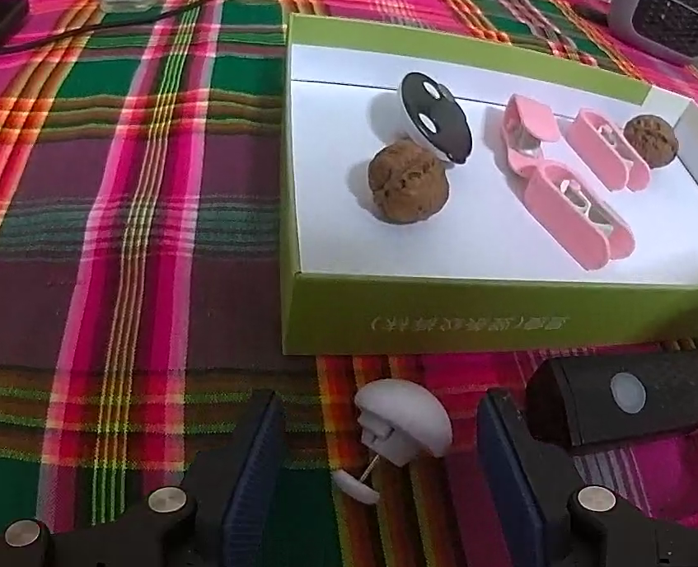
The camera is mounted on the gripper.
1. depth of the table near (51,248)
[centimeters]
About 14.9 centimeters.
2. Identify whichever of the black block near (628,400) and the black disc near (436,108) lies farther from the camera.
Probably the black disc.
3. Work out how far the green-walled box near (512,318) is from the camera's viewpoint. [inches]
The green-walled box near (512,318) sits about 5.3 inches away.
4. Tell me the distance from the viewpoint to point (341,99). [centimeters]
About 22.0 centimeters from the camera.
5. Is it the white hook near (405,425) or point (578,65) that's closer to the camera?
The white hook near (405,425), I think.
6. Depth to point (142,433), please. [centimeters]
I'd estimate 11.9 centimeters.
